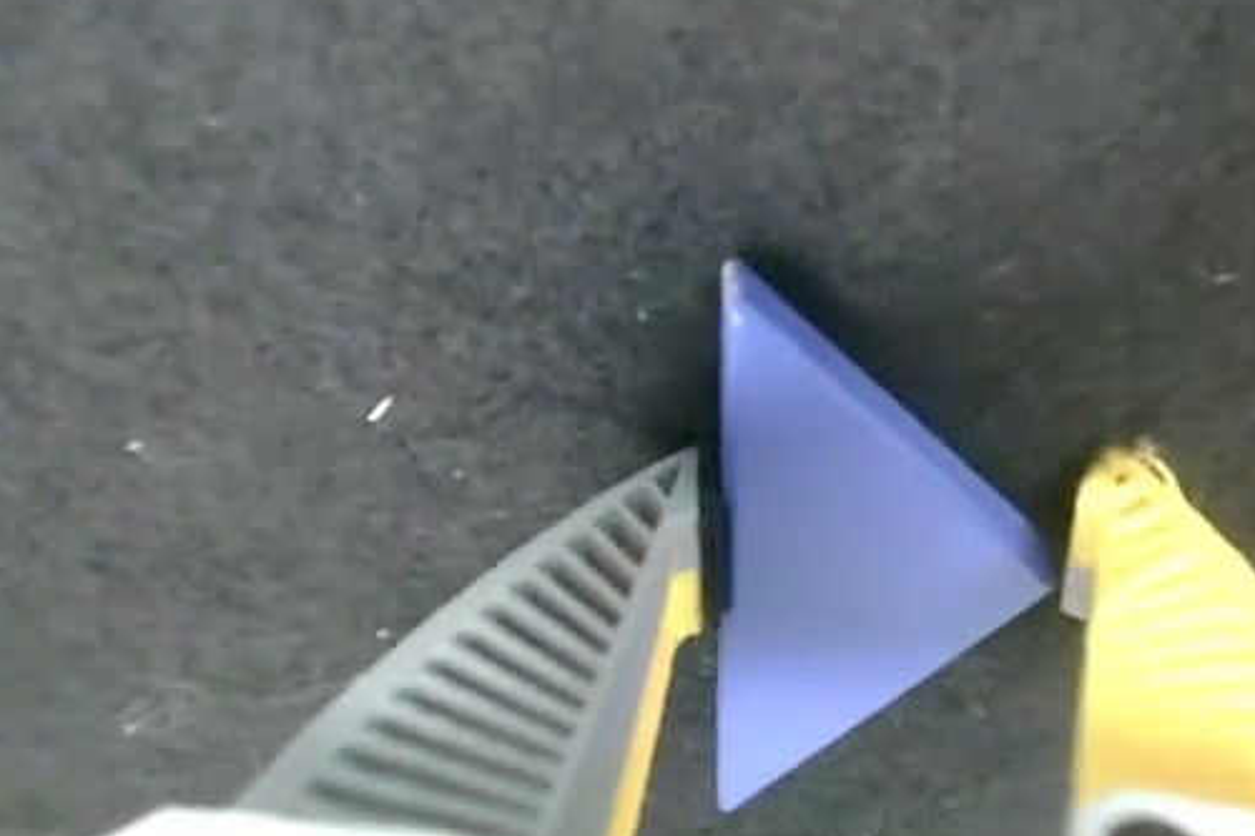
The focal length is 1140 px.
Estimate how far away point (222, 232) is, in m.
0.095
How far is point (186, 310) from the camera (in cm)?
9.9
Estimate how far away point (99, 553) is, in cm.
11.5
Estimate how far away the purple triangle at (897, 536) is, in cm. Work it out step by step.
Physical size ≈ 3.1 cm
Edges: (720, 535), (1039, 538)
Size in pixels = √((1039 − 720)² + (538 − 535)²) = 319 px
Depth = focal length × physical size ÷ size in pixels = 1140 × 3.1 ÷ 319 = 11.1 cm
